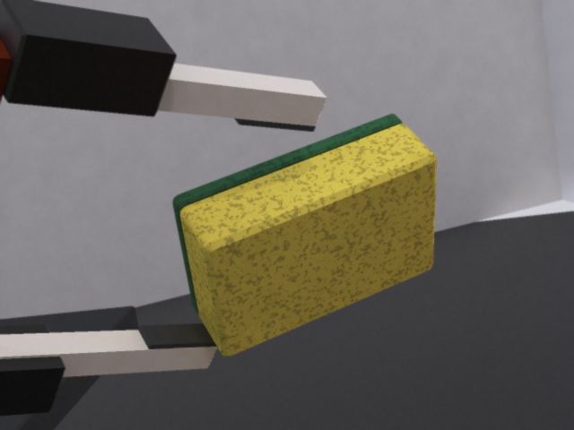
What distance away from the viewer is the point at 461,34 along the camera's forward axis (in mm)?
4262

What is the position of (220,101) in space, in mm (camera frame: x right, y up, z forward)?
(-21, 35, 329)

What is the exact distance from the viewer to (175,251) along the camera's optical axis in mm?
4024

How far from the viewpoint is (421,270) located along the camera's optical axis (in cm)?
41.3

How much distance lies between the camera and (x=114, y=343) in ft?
1.244

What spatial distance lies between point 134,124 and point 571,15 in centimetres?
176.2

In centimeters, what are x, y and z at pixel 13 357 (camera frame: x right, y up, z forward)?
(-9.1, -4.8, 35.5)

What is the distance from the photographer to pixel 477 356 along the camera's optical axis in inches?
118.01

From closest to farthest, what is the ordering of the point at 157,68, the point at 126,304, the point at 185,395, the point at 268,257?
the point at 157,68 → the point at 268,257 → the point at 185,395 → the point at 126,304

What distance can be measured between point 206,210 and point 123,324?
0.659 m

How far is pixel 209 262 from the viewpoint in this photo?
357mm

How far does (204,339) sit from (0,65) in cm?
15.1

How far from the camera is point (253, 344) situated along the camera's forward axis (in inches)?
15.48

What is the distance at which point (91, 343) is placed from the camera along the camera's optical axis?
0.375 metres

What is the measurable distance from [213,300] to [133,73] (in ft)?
0.330

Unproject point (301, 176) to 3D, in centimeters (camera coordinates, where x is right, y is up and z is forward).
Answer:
(0.5, 1.3, 37.4)

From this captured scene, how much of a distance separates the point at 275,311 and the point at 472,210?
4095mm

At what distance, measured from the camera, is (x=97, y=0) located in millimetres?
3780

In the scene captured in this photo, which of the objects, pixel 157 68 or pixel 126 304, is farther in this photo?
pixel 126 304

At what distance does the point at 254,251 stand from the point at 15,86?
0.109m

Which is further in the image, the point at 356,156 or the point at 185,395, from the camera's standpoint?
the point at 185,395

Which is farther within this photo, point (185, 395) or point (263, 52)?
point (263, 52)

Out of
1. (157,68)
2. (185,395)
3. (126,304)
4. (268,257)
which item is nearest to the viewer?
(157,68)
